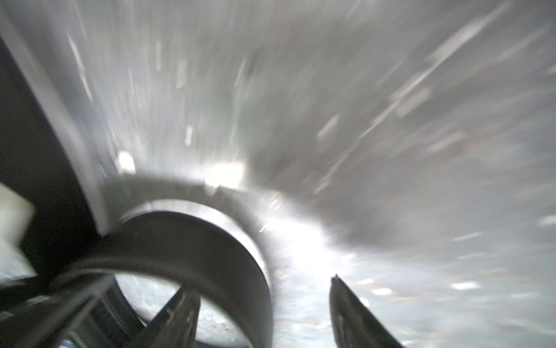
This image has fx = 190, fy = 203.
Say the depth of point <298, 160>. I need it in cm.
9.2 cm
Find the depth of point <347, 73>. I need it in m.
0.075 m
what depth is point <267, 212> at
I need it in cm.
10.7 cm
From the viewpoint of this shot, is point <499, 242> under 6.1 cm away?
no
